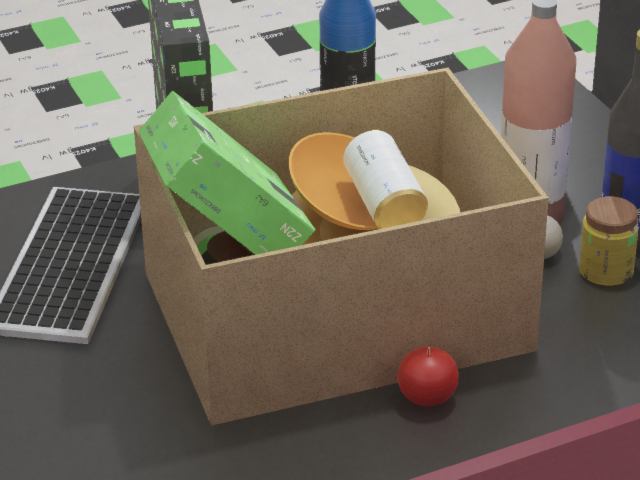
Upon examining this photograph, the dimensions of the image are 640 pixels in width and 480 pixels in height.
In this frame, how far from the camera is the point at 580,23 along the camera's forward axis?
4107mm

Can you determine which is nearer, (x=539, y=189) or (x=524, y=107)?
(x=539, y=189)

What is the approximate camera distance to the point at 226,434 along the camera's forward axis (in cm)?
205.4

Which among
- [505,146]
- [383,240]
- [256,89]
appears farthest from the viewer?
[256,89]

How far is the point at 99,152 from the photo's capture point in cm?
370.2

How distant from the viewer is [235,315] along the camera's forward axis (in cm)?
198.7

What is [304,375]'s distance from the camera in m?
2.069

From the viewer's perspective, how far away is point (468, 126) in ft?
7.291

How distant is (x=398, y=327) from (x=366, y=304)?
0.058 m

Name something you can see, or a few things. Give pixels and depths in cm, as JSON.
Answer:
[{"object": "keyboard", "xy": [68, 265], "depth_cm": 228.5}, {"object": "bottle", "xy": [541, 102], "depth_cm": 224.6}]

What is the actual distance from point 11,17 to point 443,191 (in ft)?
7.146

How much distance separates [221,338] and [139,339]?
222 millimetres

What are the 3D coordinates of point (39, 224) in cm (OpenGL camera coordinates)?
(-36.2, 2.0, -236.3)

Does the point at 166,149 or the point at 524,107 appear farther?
the point at 524,107

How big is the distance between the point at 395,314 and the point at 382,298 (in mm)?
31

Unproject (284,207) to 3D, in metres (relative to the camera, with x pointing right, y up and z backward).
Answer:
(-0.039, 0.036, -2.005)

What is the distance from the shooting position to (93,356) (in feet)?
7.111

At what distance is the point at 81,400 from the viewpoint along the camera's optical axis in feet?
6.902
